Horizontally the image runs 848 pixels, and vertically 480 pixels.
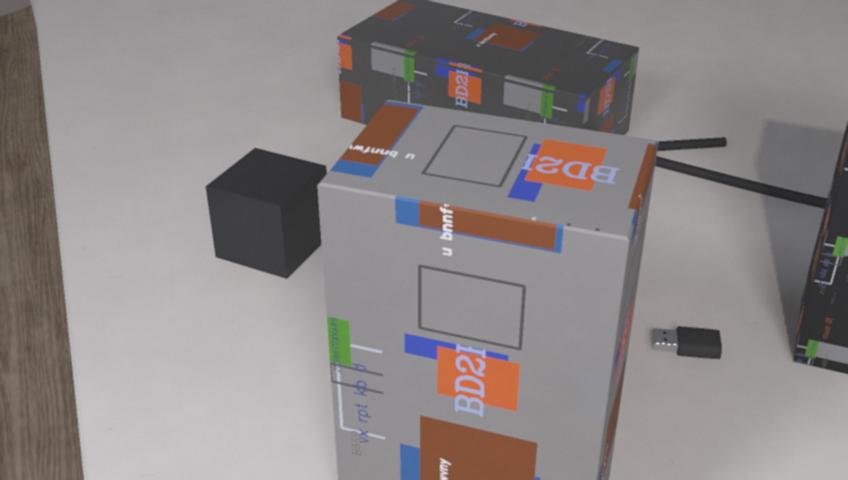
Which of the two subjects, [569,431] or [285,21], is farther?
[285,21]

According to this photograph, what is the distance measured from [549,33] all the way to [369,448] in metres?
0.39

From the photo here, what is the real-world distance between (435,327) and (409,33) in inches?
15.19

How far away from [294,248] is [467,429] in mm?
225

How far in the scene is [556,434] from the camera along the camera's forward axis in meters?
0.35

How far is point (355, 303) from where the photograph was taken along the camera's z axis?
346 millimetres

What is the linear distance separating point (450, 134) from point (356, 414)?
0.360 ft

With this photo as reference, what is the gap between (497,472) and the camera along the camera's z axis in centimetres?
36.8

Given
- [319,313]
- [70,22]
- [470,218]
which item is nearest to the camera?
[470,218]

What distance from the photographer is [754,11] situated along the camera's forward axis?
88.6 cm

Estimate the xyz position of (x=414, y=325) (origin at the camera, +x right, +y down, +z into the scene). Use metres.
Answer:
(-0.003, 0.029, 0.342)

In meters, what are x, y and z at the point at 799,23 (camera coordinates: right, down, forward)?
(0.320, -0.185, 0.864)

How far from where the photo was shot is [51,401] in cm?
142.6

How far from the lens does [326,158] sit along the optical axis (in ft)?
2.21

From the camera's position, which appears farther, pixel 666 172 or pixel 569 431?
pixel 666 172

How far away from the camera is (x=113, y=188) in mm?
641

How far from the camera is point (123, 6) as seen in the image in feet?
2.94
